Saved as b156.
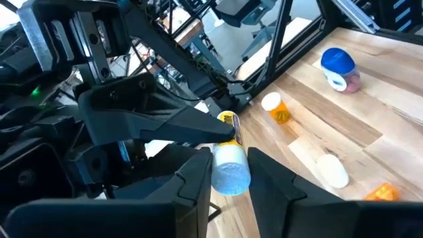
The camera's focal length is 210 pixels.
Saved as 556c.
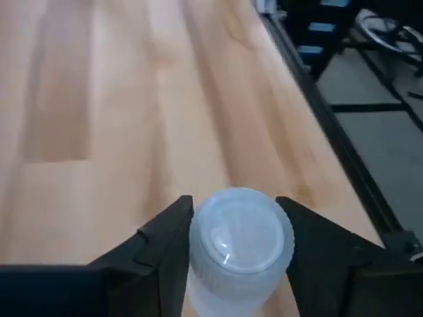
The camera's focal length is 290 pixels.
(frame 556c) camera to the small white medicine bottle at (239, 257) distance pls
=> Around 8.5 centimeters
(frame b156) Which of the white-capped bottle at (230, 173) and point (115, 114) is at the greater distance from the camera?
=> Point (115, 114)
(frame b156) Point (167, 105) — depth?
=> Around 14.5 centimeters
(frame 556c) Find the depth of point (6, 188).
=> Around 16.2 centimeters
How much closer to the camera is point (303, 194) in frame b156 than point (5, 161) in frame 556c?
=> 11.0 centimeters
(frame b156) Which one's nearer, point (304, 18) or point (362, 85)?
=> Point (362, 85)
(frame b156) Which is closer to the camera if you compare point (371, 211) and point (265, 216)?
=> Point (371, 211)
